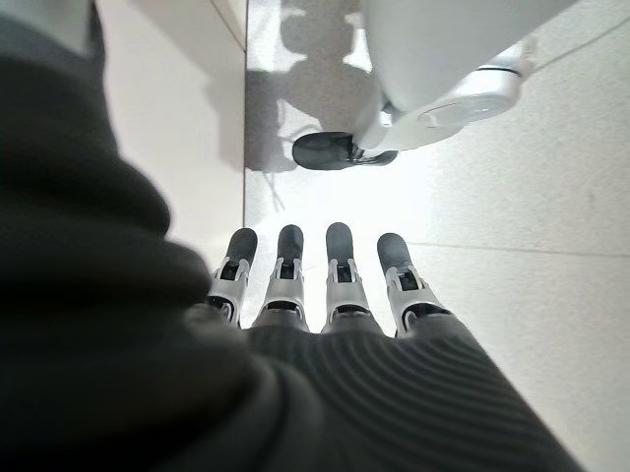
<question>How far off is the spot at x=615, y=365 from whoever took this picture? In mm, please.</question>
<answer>about 523 mm</answer>
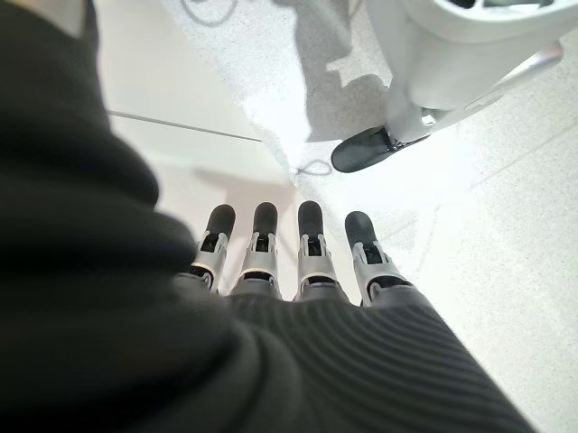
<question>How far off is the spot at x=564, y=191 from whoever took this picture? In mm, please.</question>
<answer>about 425 mm</answer>
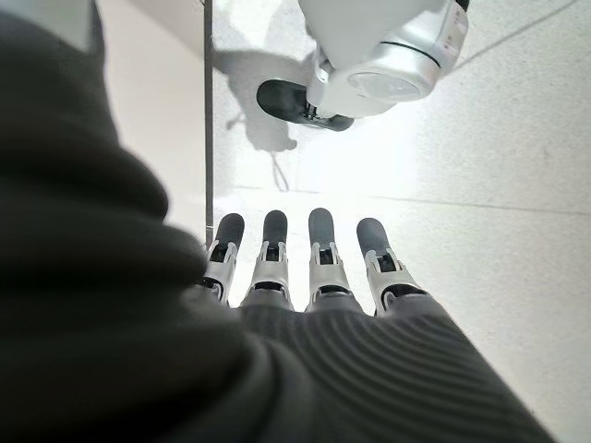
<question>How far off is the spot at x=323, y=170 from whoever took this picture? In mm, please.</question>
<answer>about 520 mm</answer>
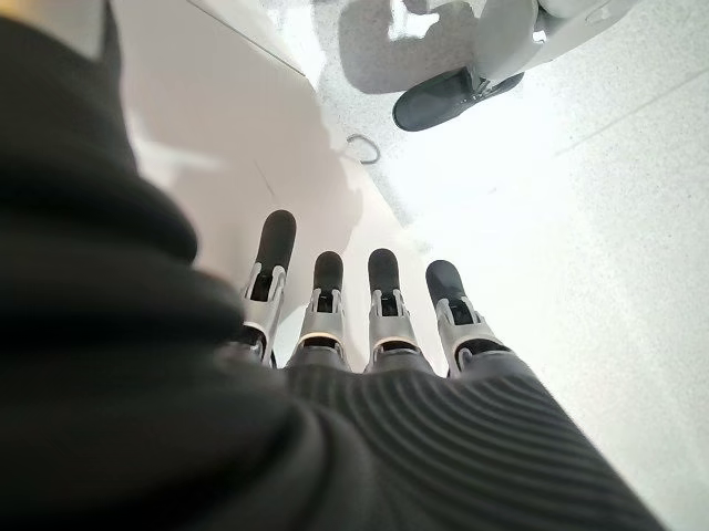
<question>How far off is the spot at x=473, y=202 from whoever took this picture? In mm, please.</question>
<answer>about 521 mm</answer>
